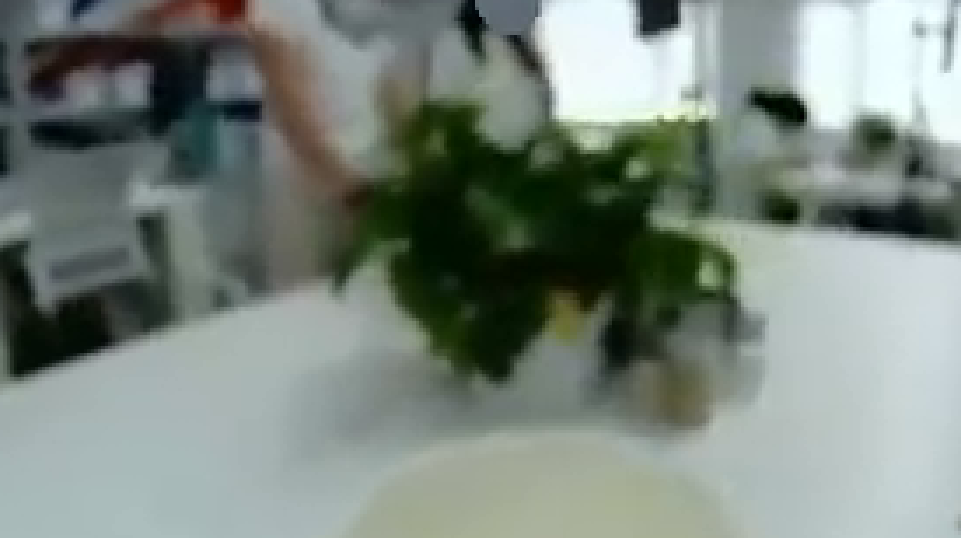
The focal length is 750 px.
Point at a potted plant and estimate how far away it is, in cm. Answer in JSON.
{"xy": [511, 246], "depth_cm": 60.3}
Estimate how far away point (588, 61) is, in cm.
566.7
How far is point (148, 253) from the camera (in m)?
2.72
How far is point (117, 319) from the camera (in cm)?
265.6
